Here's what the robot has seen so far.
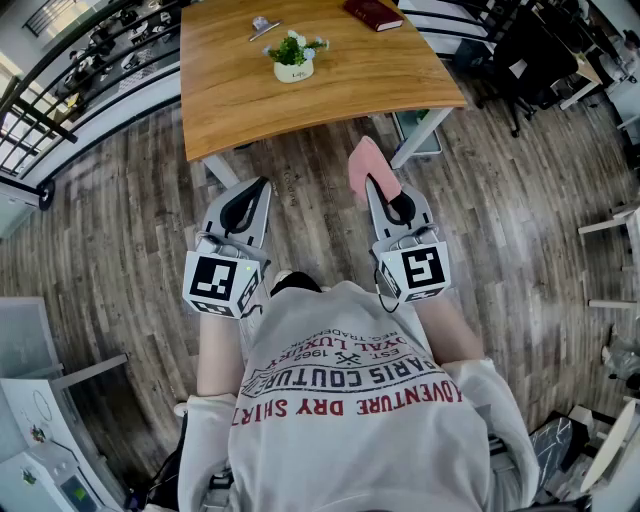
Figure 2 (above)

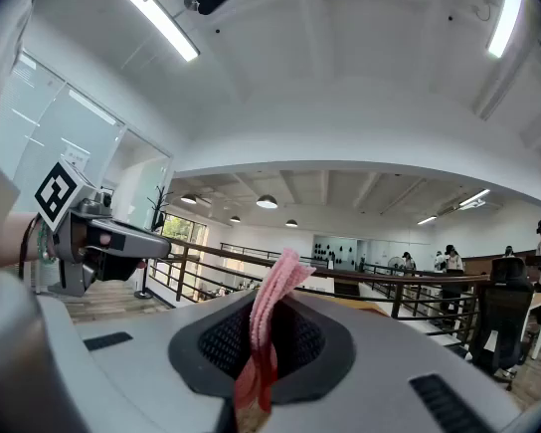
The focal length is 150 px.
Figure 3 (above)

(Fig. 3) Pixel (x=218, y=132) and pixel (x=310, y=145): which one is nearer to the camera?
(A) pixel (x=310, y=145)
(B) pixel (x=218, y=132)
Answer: A
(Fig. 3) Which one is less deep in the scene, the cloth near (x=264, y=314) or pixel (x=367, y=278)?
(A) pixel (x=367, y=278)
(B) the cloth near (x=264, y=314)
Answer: B
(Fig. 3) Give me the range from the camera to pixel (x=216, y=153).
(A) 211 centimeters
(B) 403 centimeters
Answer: A
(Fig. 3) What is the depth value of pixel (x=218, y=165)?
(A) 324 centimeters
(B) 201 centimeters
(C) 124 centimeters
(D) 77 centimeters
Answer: B
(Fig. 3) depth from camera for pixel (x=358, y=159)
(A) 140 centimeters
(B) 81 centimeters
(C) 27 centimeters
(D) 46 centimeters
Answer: A
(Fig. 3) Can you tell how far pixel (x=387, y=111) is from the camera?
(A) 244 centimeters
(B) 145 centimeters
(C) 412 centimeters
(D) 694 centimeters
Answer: B
